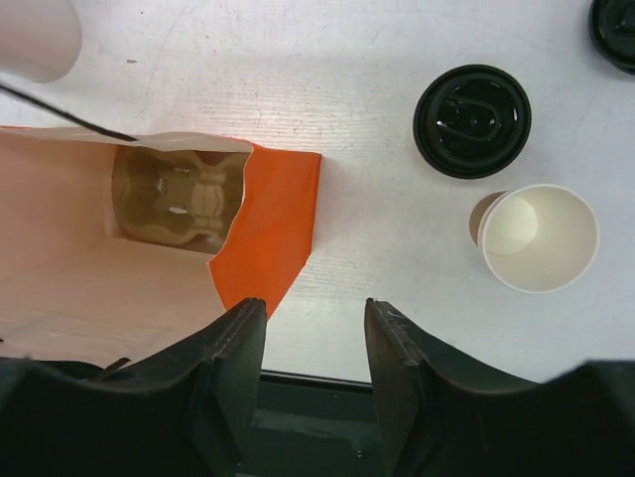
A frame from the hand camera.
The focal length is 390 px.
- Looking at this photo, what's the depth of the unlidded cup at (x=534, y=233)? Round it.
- The distance between the lens and the unlidded cup at (x=534, y=233) is 15 inches.
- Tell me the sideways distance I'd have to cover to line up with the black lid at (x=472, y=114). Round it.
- Laterally, the black lid at (x=472, y=114) lies away from the gripper tips by 5 inches to the right.
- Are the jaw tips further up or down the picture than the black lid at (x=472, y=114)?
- The jaw tips are further down in the picture.
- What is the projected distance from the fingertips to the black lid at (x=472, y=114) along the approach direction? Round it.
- Only counting the approach direction, the black lid at (x=472, y=114) is forward of the fingertip plane by 7 inches.
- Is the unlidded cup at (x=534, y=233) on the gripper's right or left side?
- To grasp the unlidded cup at (x=534, y=233), the jaws have to slide right.
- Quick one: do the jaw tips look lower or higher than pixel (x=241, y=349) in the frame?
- In the frame, the jaw tips appear higher than pixel (x=241, y=349).
